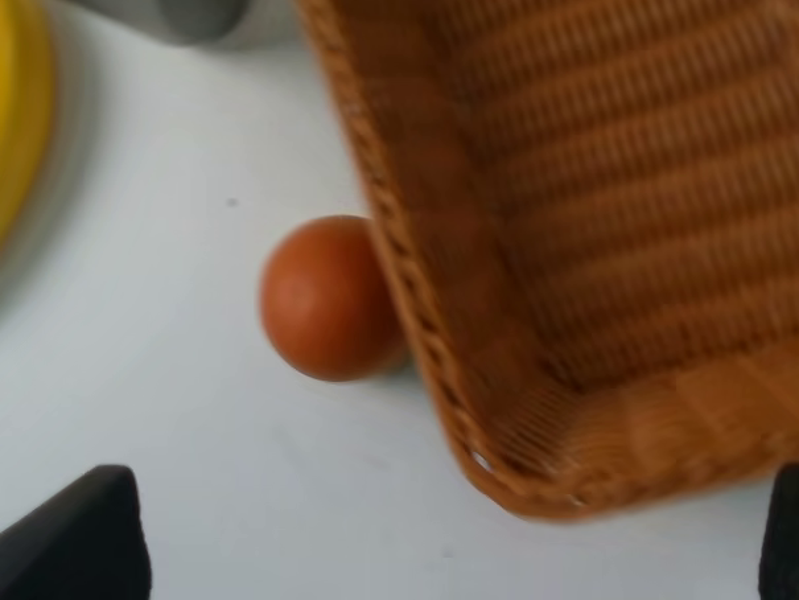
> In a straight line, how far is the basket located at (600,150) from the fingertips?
23.1 cm
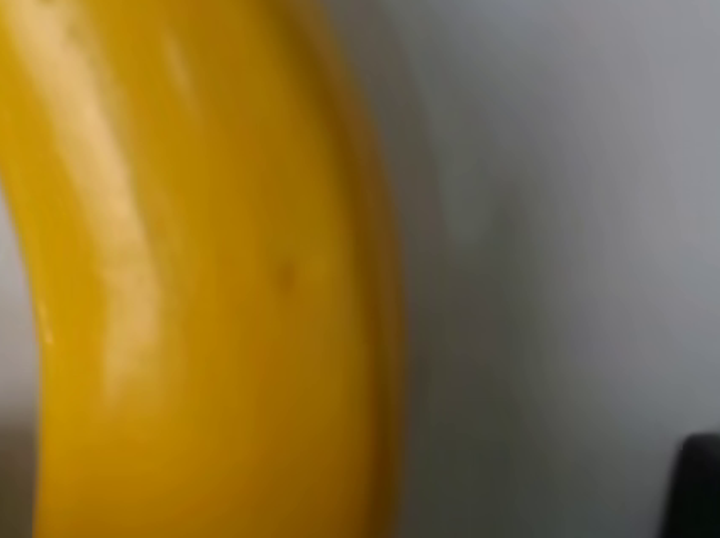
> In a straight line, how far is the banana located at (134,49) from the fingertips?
5.7 cm
